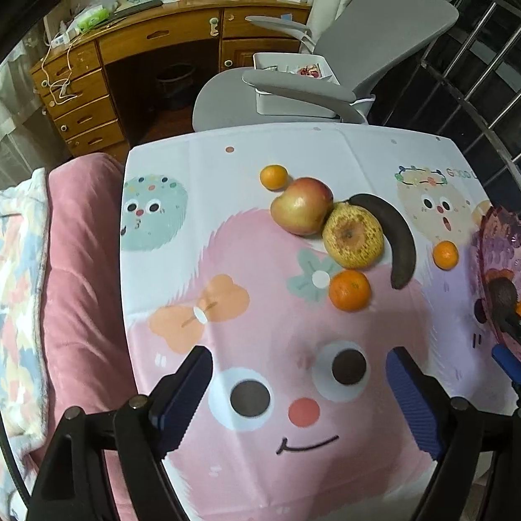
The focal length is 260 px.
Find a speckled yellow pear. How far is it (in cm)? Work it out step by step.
Position in the image: (353, 239)
Opposite edges: (325, 223), (383, 252)
Span in the image = sqrt((383 - 325)^2 + (252 - 223)^2) = 65 px
True span ≈ 7.0 cm
Depth = focal length * true span / span in the image = 260 * 7.0 / 65 = 28.0 cm
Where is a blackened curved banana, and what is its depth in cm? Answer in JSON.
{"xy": [393, 237], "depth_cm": 30.7}
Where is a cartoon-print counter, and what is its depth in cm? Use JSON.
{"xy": [256, 459], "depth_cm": 22.3}
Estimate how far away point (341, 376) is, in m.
0.27
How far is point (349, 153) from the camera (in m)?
0.36
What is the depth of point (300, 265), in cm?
29.3
